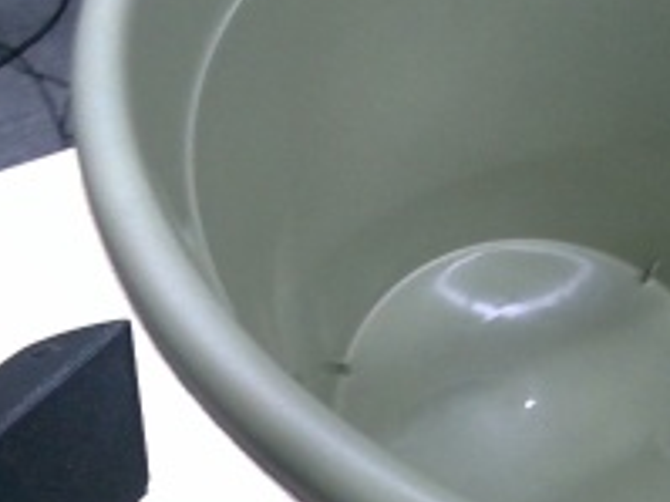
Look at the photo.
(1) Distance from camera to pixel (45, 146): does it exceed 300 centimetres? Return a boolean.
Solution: False
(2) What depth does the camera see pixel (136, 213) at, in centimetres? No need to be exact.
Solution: It's 9 centimetres away.
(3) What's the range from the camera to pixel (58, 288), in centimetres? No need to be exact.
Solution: Somewhere near 35 centimetres.
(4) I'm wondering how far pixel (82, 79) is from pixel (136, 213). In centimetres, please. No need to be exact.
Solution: roughly 3 centimetres
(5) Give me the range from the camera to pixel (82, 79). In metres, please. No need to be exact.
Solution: Looks like 0.11 metres.
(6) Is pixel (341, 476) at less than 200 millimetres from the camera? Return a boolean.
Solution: True
